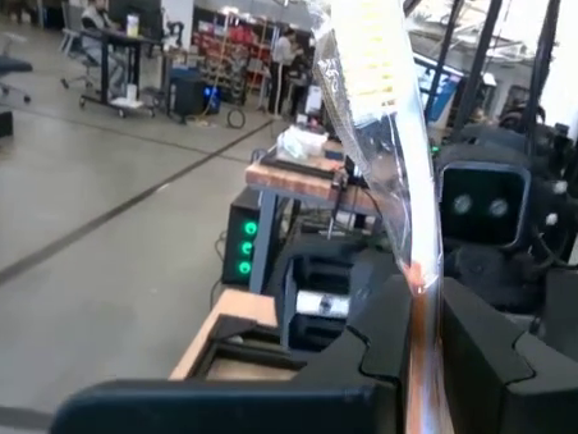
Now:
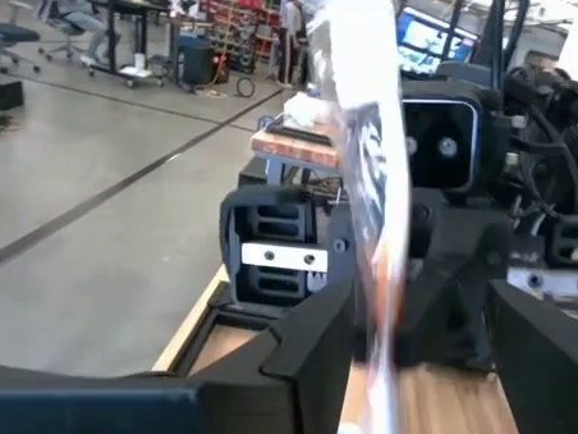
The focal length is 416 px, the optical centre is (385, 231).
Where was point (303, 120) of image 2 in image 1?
[296, 153]
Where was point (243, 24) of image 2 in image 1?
[235, 58]
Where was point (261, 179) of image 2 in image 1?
[253, 211]
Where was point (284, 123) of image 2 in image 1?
[277, 155]
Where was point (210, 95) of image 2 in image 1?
[201, 125]
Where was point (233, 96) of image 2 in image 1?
[223, 127]
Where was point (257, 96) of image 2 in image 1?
[248, 127]
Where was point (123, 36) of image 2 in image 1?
[116, 68]
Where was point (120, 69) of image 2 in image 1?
[112, 100]
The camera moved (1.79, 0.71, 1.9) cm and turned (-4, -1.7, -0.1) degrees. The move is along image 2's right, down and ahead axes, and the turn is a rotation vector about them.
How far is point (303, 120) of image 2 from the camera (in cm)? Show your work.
Same point in image 1: (296, 153)
Lens distortion: small
Corrected for the turn = (296, 153) rotated by (4, 1.7, 0.1) degrees = (308, 123)
Shift in x = 308 - 303 = 5 px, too small to triangulate
Depth by eye ≈ 190.2 cm
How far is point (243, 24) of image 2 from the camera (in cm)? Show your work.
Same point in image 1: (235, 58)
Lens distortion: small
Corrected for the turn = (235, 58) rotated by (4, 1.7, 0.1) degrees = (245, 25)
Shift in x = 245 - 243 = 2 px, too small to triangulate
Depth by eye ≈ 545.7 cm
